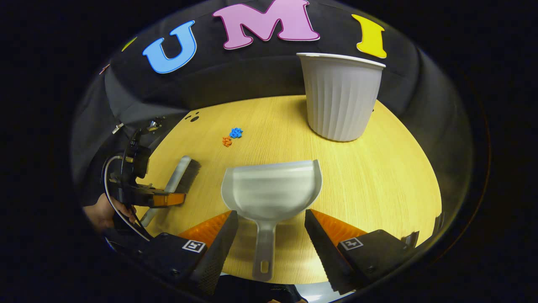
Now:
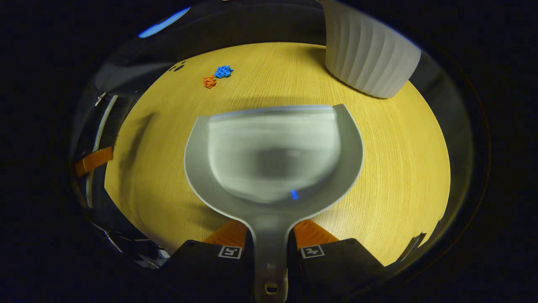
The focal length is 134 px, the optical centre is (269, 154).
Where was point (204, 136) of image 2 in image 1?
[230, 181]
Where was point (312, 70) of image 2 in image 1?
[298, 127]
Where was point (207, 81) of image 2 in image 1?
[225, 141]
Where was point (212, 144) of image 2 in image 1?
[236, 186]
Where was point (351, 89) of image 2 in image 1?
[325, 139]
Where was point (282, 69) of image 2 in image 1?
[277, 131]
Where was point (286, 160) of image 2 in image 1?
[281, 194]
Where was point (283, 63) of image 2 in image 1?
[278, 125]
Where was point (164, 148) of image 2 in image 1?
[197, 187]
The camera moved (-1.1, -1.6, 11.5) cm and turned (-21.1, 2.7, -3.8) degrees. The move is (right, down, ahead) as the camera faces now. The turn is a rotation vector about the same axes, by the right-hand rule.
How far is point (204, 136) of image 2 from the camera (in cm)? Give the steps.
In image 1: (230, 181)
Lens distortion: too large to triangulate
Depth ≈ 16.4 cm
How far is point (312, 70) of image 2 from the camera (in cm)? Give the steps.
In image 1: (298, 127)
Lens distortion: too large to triangulate
Depth ≈ 21.8 cm
